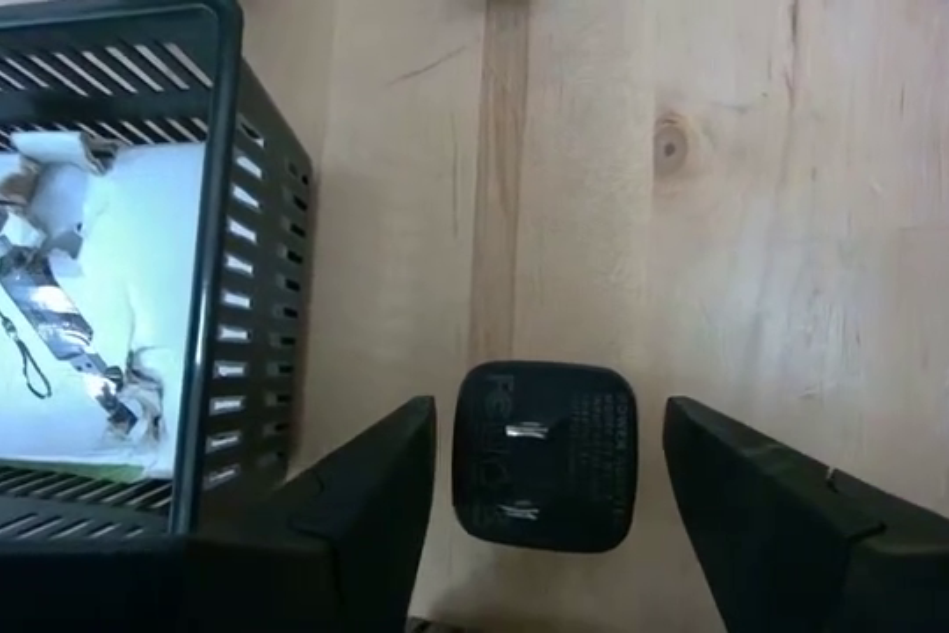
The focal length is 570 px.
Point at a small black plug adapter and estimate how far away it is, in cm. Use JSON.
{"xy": [547, 456], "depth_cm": 9.7}
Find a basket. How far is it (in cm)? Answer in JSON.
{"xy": [94, 264], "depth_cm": 14.3}
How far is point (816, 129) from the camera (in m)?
0.13
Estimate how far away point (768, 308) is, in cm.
12.8
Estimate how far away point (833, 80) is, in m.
0.13
